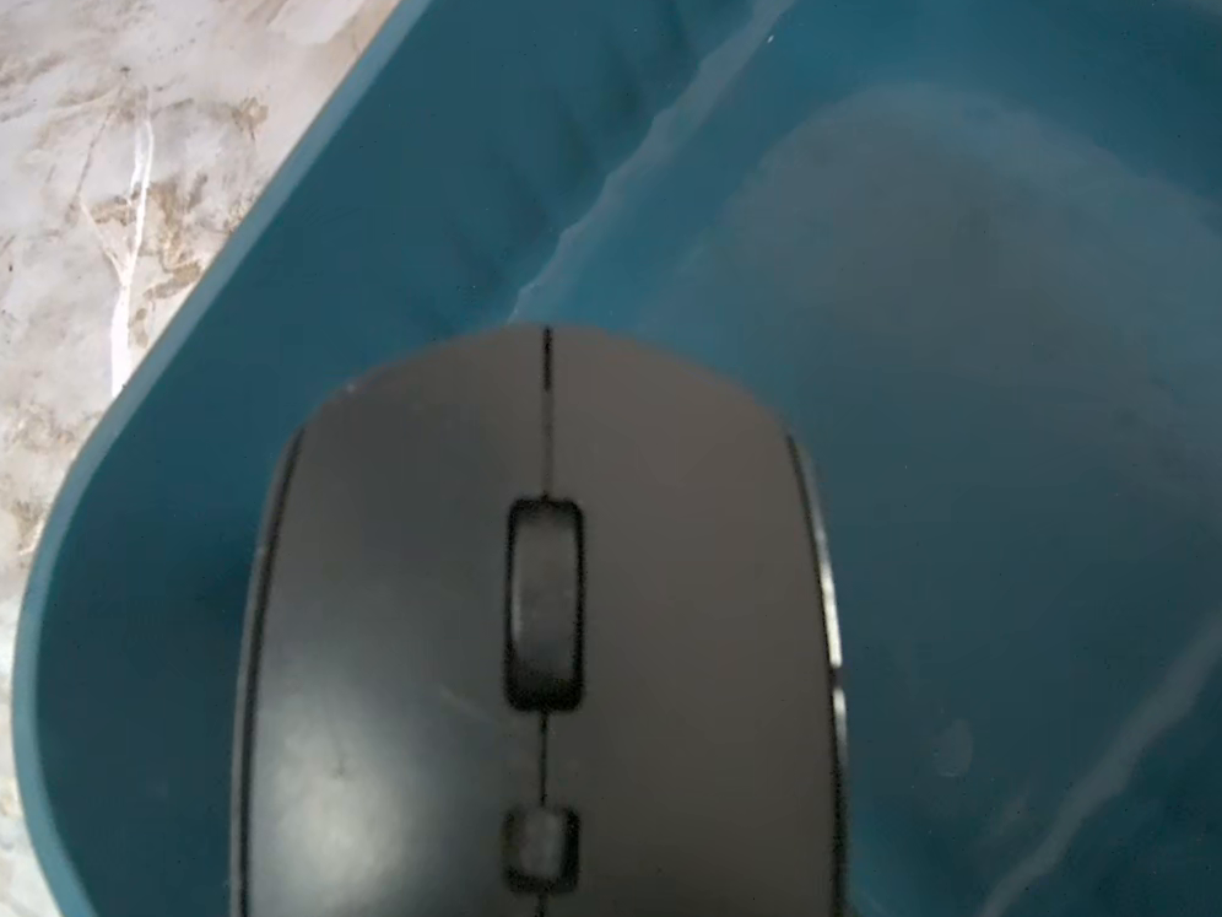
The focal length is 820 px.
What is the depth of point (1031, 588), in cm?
14.0
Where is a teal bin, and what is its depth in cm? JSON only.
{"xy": [1135, 112], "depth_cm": 14.9}
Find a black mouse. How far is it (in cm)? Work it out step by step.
Pixel: (537, 832)
Endpoints: (238, 767), (841, 767)
Size in the image = 841 - 238 = 603 px
Real size ≈ 4.9 cm
Distance = focal length × real size / size in the image = 820 × 4.9 / 603 = 6.7 cm
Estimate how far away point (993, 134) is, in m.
0.157
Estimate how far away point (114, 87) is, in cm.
26.5
